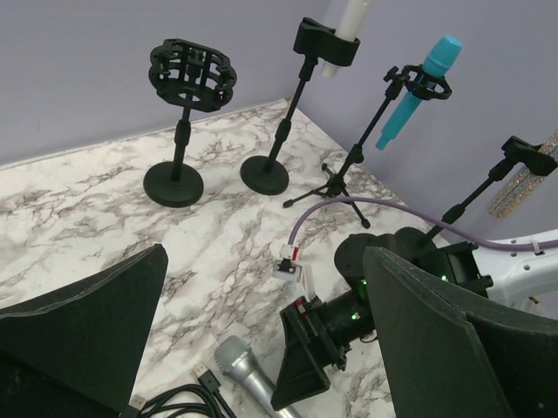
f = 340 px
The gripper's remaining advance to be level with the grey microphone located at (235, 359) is 6 cm.
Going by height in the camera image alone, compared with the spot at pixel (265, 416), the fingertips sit higher.
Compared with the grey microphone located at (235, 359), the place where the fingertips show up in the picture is higher.
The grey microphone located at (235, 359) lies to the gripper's left.
